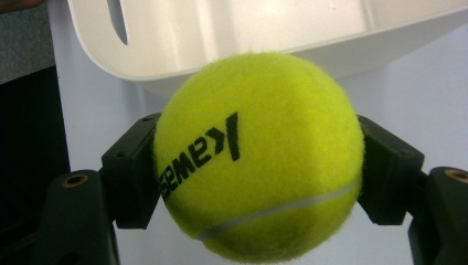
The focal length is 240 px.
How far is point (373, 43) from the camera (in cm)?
13.1
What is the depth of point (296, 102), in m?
0.062
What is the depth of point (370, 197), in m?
0.081
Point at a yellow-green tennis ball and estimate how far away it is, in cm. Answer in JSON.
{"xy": [258, 141], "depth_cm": 6.0}
